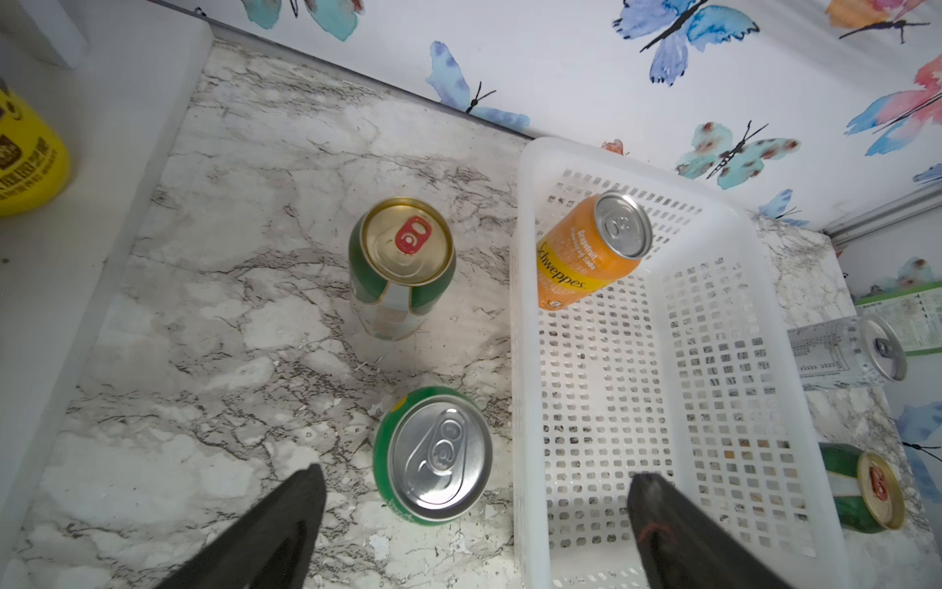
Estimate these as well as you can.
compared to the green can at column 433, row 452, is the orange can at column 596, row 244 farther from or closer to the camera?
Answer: farther
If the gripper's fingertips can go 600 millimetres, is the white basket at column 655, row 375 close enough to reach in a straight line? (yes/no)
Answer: yes
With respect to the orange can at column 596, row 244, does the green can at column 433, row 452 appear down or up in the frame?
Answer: down
